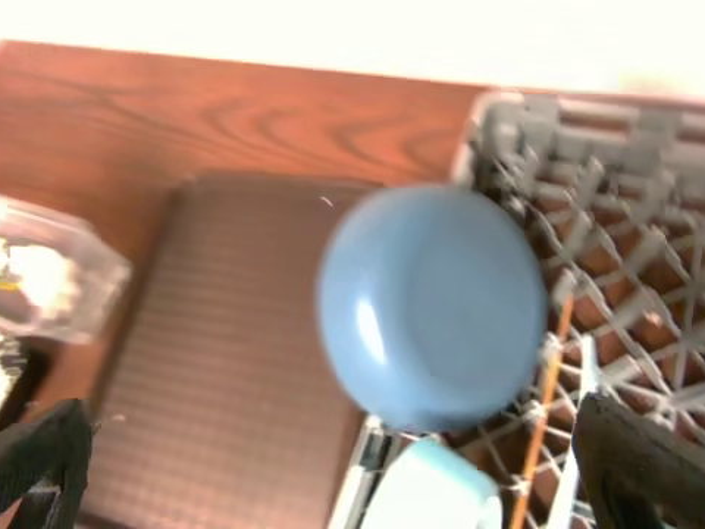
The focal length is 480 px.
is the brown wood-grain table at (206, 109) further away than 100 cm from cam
no

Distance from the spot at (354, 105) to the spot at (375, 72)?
5.2 cm

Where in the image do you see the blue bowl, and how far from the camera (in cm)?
(432, 300), 33.2 cm

